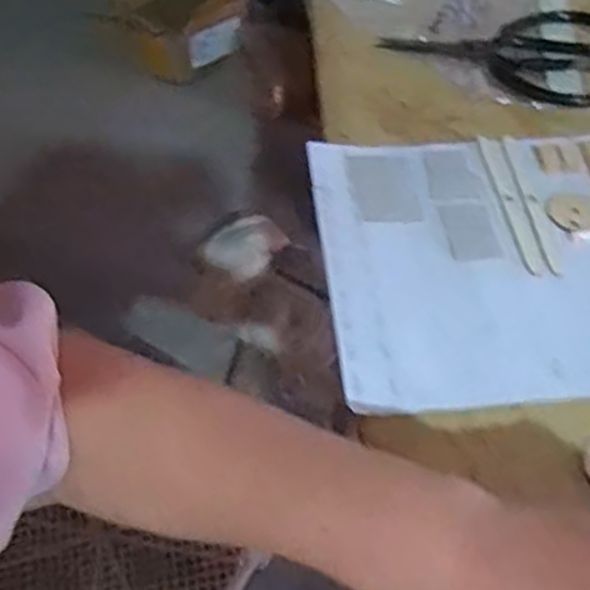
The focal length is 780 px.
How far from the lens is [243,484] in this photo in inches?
13.13

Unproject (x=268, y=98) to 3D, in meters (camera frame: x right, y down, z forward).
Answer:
(-0.059, -0.433, 1.693)

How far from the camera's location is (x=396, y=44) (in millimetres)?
614

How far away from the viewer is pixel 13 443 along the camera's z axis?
1.067 ft

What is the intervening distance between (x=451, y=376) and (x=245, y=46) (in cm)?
141.7

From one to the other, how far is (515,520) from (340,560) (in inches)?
2.73

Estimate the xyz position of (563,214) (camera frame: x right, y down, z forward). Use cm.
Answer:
(17.4, -5.2, 50.4)

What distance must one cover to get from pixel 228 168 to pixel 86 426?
52.64 inches

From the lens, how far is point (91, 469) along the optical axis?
354 millimetres

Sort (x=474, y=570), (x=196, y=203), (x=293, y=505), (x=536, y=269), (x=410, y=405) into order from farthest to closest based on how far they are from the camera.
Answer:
(x=196, y=203)
(x=536, y=269)
(x=410, y=405)
(x=293, y=505)
(x=474, y=570)

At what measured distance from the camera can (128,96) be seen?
1734 millimetres

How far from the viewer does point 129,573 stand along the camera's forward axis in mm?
1072

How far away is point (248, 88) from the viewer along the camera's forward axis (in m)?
1.70

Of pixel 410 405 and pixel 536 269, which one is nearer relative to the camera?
pixel 410 405

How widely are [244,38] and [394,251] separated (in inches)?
52.68

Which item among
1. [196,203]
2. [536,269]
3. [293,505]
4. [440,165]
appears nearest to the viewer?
[293,505]

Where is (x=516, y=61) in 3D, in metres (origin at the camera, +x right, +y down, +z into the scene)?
(0.172, -0.181, 0.595)

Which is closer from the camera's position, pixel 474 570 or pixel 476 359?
pixel 474 570

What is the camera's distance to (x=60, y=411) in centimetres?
34.9

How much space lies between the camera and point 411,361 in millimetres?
432

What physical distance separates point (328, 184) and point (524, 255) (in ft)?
0.43

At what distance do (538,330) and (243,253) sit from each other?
0.69 meters

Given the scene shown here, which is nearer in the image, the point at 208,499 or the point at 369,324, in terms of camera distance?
the point at 208,499
